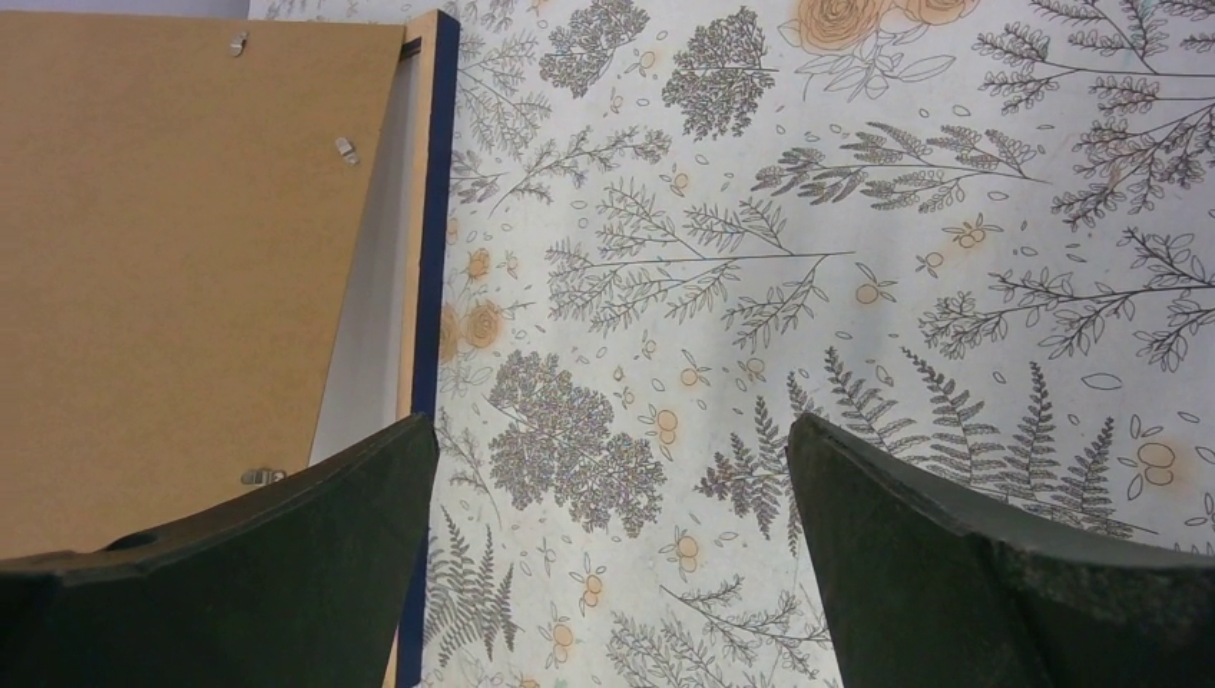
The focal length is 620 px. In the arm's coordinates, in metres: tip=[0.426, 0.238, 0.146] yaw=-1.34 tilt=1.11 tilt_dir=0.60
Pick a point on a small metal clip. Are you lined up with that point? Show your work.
Small metal clip: pixel (347, 151)
Going straight down, the gripper lands at: (807, 424)
Gap right in the image ≈ -0.269 m
Gap up in the image ≈ 0.172 m
Image right, in the arm's axes = (cos(yaw), sin(yaw)) = (cos(-1.34), sin(-1.34)) = (0.229, -0.973)
Image up, in the arm's axes = (-sin(yaw), cos(yaw)) = (0.973, 0.229)
Move = gap right × image right + gap up × image up = -0.269 × (0.229, -0.973) + 0.172 × (0.973, 0.229) = (0.106, 0.301) m
Goal = tip + move = (0.426, 0.238) + (0.106, 0.301) = (0.532, 0.539) m
Length of the move = √(0.106² + 0.301²) = 0.319 m
Lined up (within 0.02 m)? 0.319 ≥ 0.02, so no
